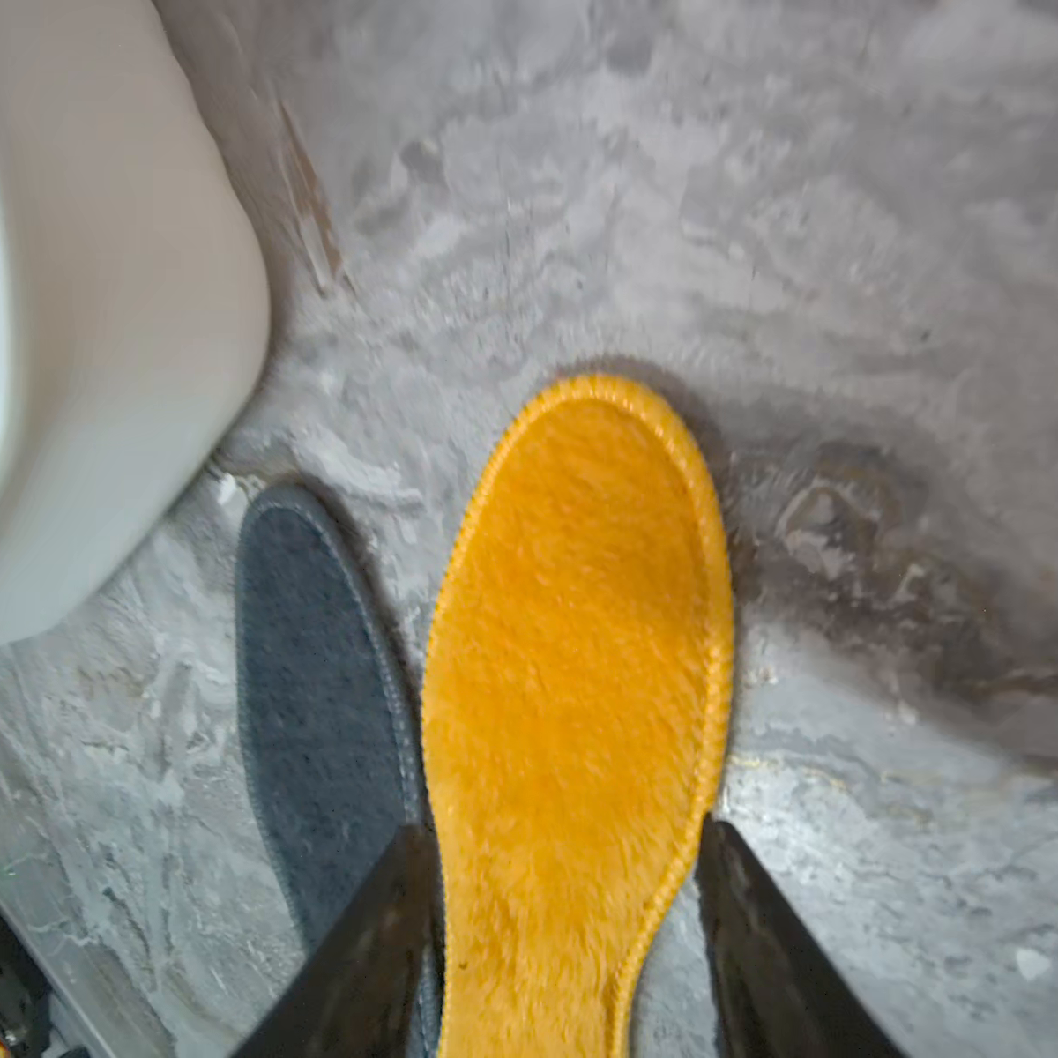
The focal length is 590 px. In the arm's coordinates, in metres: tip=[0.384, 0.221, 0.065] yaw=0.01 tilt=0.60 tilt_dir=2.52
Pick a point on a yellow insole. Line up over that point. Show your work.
Yellow insole: at (577, 689)
Going straight down, the gripper lands at: (660, 751)
Gap right in the image ≈ -0.021 m
Gap up in the image ≈ 0.008 m
Image right, in the arm's axes = (cos(yaw), sin(yaw)) = (cos(0.01), sin(0.01)) = (1.000, 0.010)
Image up, in the arm's axes = (-sin(yaw), cos(yaw)) = (-0.010, 1.000)
Move = gap right × image right + gap up × image up = -0.021 × (1.000, 0.010) + 0.008 × (-0.010, 1.000) = (-0.021, 0.008) m
Goal = tip + move = (0.384, 0.221) + (-0.021, 0.008) = (0.363, 0.229) m
Distance to move = √((-0.021)² + 0.008²) = 0.022 m
Lined up before the move (within 0.02 m)? 0.022 ≥ 0.02, so no
